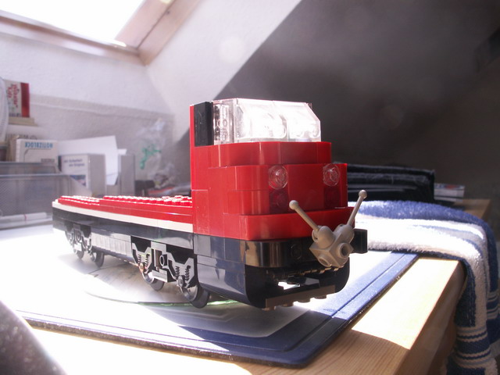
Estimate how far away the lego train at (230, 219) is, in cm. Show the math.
Opposite edges: (53, 201), (364, 199)
True size ≈ 16.9 cm
Size in pixels = √((364 − 53)² + (201 − 199)²) = 311 px
Focal length ≈ 510 px
Depth = focal length × true size ÷ size in pixels = 510 × 16.9 ÷ 311 = 27.7 cm
